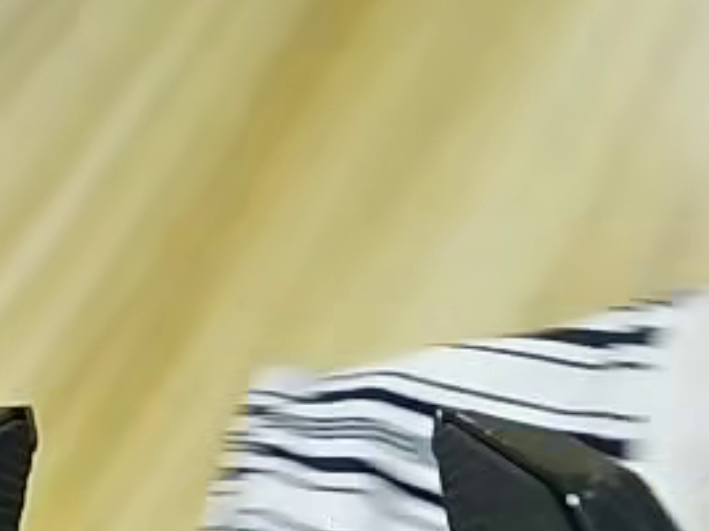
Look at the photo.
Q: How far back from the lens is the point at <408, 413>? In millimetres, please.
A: 194 millimetres
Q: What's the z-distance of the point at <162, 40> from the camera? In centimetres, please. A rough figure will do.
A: 43 centimetres
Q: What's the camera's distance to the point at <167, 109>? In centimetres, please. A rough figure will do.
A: 37 centimetres
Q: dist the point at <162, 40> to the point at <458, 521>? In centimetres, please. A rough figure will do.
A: 39 centimetres
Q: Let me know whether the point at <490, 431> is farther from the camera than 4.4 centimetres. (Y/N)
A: Y
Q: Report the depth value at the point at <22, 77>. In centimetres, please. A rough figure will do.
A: 51 centimetres
